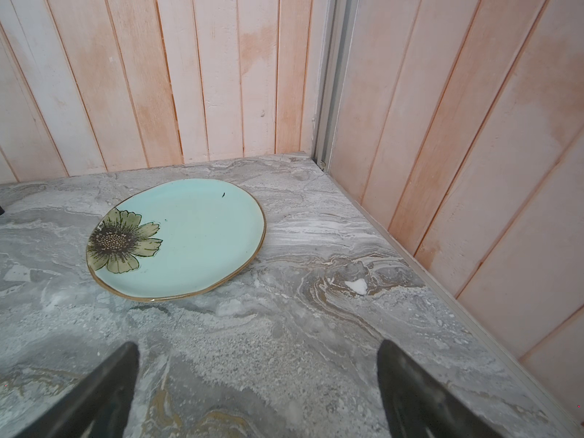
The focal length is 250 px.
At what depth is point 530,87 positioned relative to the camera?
22.0 cm

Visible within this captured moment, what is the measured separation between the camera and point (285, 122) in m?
0.465

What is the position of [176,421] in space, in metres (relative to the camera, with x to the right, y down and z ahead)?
(-0.079, 0.129, 0.160)

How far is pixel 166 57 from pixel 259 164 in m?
0.221

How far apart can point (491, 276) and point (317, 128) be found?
0.339 metres

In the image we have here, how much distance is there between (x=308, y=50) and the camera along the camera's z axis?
1.373 feet

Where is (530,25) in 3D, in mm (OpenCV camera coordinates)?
(182, -140, 215)

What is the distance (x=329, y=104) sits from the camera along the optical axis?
45.1cm

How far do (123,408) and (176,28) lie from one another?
1.456 feet

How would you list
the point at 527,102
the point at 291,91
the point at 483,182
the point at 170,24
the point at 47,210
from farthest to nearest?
1. the point at 291,91
2. the point at 170,24
3. the point at 47,210
4. the point at 483,182
5. the point at 527,102

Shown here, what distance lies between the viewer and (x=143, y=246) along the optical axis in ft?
0.878

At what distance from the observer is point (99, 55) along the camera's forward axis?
331 millimetres

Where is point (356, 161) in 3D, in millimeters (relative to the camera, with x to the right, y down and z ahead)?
(103, -90, 423)

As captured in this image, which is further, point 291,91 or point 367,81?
point 291,91

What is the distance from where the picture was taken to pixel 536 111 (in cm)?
21.8

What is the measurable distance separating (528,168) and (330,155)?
294 mm

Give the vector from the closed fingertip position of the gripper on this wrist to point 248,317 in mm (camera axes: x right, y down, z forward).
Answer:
(-29, 35, 129)

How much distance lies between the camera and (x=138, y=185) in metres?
0.381

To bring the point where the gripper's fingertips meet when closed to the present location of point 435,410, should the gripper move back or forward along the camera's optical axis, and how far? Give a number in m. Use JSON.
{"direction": "back", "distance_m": 0.023}

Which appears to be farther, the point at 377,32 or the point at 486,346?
the point at 377,32

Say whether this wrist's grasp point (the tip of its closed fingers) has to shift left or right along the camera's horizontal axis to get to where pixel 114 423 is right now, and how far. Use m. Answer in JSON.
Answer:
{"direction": "left", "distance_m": 0.046}

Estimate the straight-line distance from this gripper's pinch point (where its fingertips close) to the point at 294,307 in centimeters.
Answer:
14.6

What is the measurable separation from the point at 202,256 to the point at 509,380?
11.33 inches

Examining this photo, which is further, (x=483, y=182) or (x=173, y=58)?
(x=173, y=58)

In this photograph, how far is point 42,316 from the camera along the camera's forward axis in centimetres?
19.9

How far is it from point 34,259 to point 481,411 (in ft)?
1.450

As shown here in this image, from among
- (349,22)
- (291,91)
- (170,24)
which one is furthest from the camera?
(291,91)
